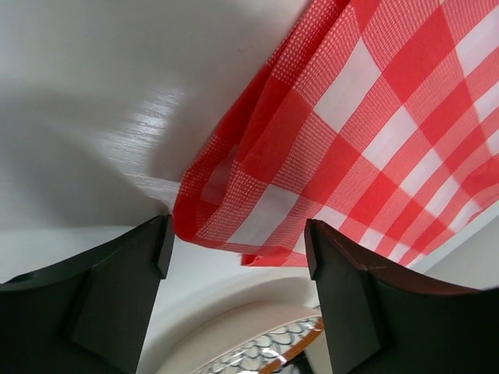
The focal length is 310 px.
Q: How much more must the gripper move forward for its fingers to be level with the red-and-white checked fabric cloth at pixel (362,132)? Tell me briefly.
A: Roughly 3.6 cm ahead of the tips.
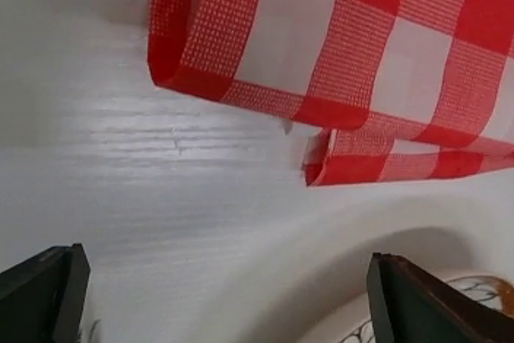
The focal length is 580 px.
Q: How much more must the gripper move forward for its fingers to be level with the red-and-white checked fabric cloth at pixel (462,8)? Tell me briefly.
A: Roughly 9.7 cm ahead of the tips.
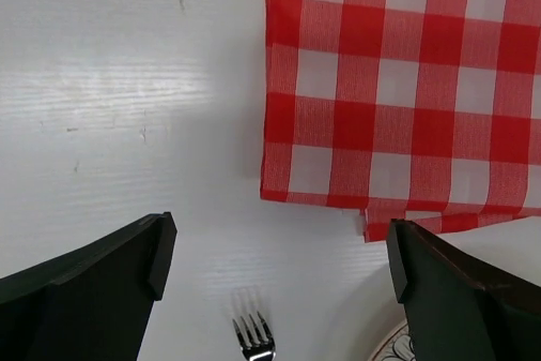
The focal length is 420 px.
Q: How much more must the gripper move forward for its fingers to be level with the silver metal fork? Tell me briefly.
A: Roughly 2.4 cm ahead of the tips.
